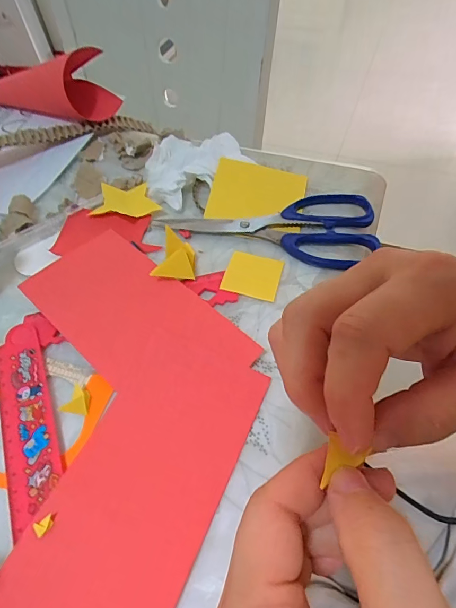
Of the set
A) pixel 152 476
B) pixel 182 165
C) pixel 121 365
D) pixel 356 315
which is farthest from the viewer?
pixel 182 165

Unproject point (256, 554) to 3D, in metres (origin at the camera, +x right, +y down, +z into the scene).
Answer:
(0.009, 0.076, 0.115)

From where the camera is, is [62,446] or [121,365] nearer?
[62,446]

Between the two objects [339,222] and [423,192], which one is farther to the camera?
[423,192]

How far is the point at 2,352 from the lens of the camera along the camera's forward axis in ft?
0.87

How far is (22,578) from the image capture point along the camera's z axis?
184 mm

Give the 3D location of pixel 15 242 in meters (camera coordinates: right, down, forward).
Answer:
(-0.184, -0.053, 0.327)

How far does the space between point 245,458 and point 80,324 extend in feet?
0.48

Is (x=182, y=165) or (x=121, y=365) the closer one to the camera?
(x=121, y=365)

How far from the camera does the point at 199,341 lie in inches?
10.01

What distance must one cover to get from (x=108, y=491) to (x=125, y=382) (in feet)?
0.21

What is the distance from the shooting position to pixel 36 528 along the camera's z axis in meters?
0.20

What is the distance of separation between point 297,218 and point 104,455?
8.99 inches

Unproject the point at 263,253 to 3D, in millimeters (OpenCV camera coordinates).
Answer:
(29, -41, 310)

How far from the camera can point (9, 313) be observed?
0.29 meters

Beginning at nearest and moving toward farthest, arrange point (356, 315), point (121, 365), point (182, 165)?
point (356, 315), point (121, 365), point (182, 165)

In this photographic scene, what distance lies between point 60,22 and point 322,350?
0.87 meters

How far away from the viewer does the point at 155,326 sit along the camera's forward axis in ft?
0.86

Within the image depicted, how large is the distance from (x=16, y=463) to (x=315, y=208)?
0.29m

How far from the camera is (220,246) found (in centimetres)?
31.9

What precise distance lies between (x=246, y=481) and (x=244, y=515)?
0.09 metres

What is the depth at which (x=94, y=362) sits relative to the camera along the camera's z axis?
0.837ft

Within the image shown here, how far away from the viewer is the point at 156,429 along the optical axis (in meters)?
0.23
